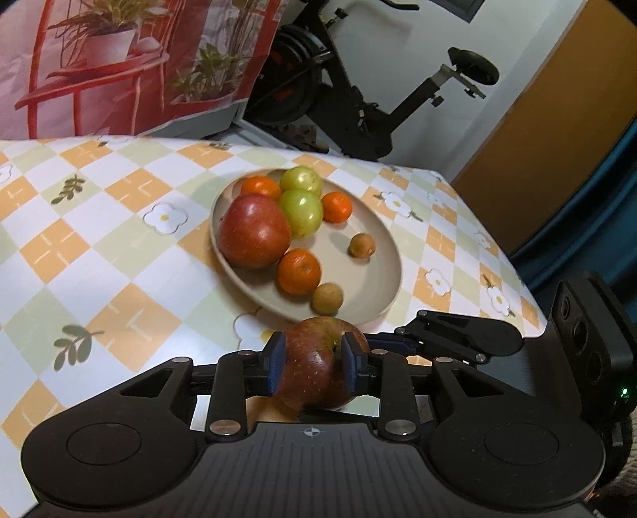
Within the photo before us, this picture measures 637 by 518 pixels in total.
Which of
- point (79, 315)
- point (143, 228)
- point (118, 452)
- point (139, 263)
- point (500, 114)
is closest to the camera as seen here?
point (118, 452)

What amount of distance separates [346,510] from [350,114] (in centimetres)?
123.9

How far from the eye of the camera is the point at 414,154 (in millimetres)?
1351

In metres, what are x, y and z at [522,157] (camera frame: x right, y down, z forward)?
(0.617, -0.328, 0.667)

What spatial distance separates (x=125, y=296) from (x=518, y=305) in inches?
21.20

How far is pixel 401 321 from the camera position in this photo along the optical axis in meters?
0.29

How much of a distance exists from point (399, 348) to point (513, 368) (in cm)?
8.2

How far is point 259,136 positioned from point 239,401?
53.42 inches

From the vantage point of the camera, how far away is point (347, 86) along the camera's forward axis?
40.07 inches

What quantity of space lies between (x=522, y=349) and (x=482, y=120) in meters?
1.36

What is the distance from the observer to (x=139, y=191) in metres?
0.26

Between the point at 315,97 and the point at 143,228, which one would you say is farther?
the point at 315,97

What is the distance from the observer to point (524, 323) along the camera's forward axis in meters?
0.39

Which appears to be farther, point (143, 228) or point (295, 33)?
point (295, 33)

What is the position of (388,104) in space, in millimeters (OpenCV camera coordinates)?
(364, -786, 1240)

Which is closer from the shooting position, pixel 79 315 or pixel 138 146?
pixel 79 315

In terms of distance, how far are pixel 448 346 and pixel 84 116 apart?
0.84m

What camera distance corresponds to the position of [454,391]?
0.07 metres

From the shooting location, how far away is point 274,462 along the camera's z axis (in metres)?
0.05

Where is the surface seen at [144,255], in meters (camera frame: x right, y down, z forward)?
(-0.142, -0.012, 0.223)

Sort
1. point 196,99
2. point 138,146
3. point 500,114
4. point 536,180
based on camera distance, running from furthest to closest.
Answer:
point 500,114, point 196,99, point 536,180, point 138,146

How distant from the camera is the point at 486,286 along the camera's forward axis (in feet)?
1.32

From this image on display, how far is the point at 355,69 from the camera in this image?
118.9cm
